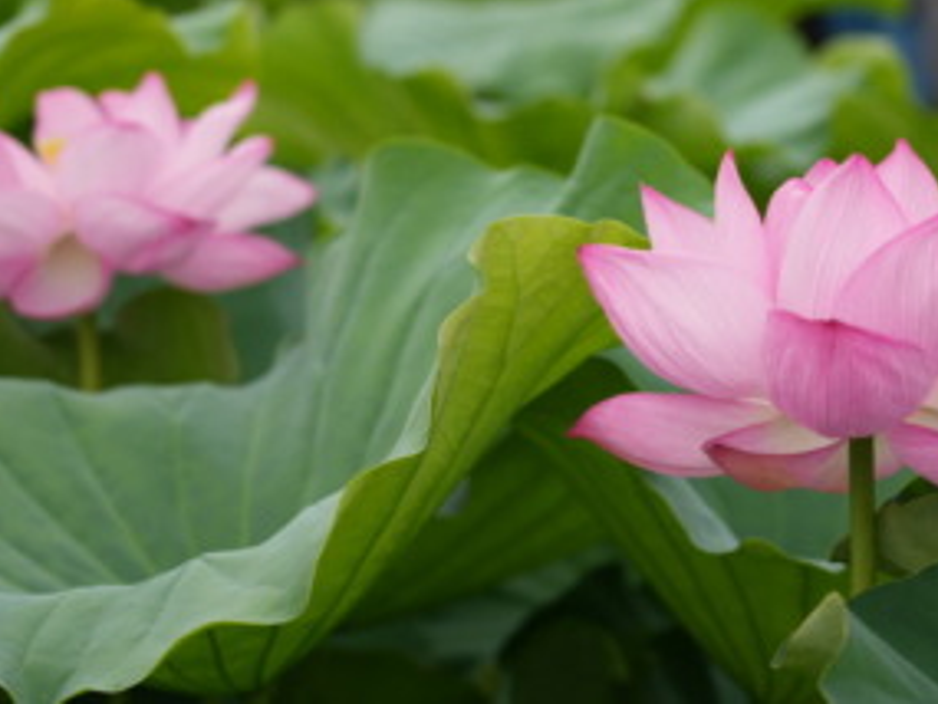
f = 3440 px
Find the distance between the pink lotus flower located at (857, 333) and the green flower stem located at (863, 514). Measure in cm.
8
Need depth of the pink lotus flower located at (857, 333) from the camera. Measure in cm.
123
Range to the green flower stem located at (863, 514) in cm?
127
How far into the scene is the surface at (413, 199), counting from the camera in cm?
149
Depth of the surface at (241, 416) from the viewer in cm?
146
